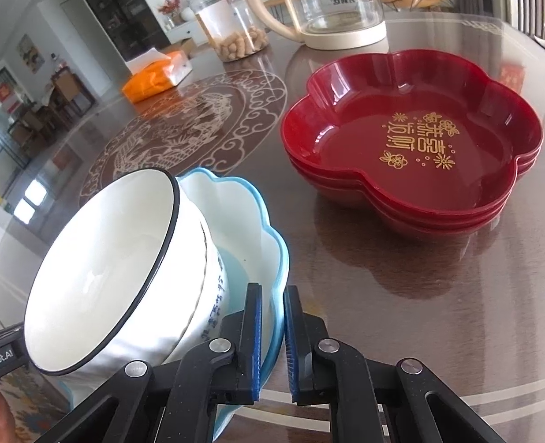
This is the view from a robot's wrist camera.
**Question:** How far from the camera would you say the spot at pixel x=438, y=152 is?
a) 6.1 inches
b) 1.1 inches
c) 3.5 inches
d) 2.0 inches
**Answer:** a) 6.1 inches

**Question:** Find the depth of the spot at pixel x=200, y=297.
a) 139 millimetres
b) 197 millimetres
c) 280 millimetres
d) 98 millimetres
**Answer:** d) 98 millimetres

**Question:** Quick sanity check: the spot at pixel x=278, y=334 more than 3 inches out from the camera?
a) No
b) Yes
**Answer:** b) Yes

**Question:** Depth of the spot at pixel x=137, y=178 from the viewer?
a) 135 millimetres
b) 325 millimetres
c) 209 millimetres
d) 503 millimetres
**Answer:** a) 135 millimetres

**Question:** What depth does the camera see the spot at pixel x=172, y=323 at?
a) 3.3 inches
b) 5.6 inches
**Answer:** a) 3.3 inches

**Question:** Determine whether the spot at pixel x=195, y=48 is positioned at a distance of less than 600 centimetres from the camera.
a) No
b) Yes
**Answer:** b) Yes

